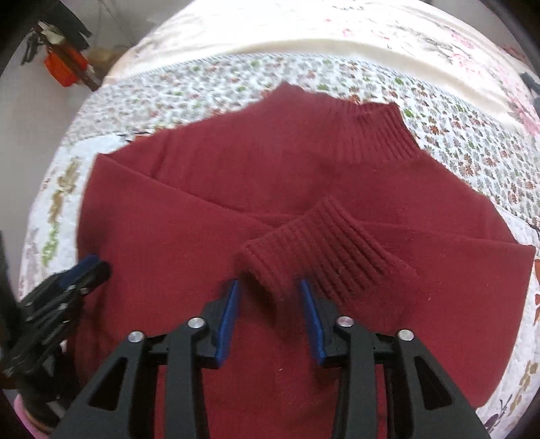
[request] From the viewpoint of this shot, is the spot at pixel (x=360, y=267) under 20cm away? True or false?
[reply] true
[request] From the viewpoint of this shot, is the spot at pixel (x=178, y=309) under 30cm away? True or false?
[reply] true
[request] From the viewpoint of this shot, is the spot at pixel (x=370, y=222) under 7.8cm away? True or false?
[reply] false
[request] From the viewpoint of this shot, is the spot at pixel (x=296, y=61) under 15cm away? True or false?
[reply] false
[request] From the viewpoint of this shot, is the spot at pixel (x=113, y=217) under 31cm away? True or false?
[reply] true
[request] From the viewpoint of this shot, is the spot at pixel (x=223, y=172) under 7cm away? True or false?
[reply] false
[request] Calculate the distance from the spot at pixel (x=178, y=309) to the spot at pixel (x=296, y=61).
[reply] 30.3cm
